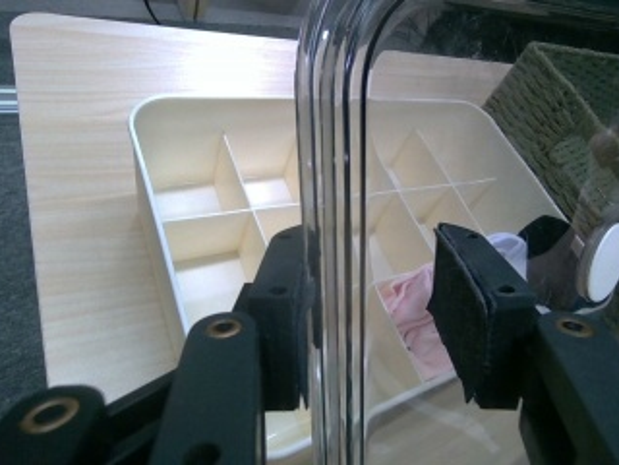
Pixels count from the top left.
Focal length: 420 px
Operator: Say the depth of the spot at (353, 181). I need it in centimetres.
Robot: 8.3 centimetres from the camera.
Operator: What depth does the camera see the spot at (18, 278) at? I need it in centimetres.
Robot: Depth: 84.8 centimetres.
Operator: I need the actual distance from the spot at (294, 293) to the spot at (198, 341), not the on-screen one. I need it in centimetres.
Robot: It comes to 1.9 centimetres.
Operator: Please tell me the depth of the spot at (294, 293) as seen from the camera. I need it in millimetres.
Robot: Depth: 78 millimetres.
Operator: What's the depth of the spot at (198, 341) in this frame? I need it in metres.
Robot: Somewhere near 0.068 metres.
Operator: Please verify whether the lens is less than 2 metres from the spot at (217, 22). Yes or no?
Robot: Yes
